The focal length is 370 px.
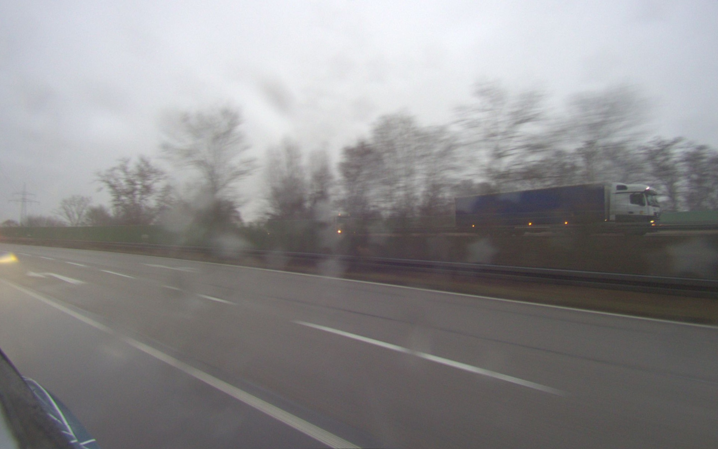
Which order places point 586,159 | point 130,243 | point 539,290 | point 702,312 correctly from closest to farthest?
point 702,312, point 539,290, point 586,159, point 130,243

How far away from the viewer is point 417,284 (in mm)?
9585

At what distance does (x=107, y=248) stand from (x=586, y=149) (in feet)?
110

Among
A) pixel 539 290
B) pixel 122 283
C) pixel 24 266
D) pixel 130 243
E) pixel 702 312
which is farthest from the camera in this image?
pixel 130 243

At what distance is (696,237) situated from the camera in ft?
67.0

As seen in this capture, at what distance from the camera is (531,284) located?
8397 mm

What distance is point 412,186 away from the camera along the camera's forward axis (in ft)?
94.5

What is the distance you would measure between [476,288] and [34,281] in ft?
42.0

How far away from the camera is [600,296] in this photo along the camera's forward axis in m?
7.65

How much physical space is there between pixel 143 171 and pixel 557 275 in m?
40.6

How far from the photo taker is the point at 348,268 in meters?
12.5

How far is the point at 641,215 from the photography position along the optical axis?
63.9 ft

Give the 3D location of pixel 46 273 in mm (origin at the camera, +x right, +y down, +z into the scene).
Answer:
(-11434, 1755, 13492)

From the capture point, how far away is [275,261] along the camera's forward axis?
50.8ft

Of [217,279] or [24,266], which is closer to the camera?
[217,279]

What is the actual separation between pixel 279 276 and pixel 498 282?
662cm

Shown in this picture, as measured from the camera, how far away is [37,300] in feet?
26.4

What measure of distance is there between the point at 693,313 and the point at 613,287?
123 cm

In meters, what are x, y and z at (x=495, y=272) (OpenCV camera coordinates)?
(3.19, 1.09, 8.79)

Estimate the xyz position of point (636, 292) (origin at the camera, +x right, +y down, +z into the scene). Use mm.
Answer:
(5311, 1259, 7236)

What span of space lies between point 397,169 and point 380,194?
100 inches

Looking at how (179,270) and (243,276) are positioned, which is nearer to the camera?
(243,276)

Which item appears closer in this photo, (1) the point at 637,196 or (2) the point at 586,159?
(1) the point at 637,196
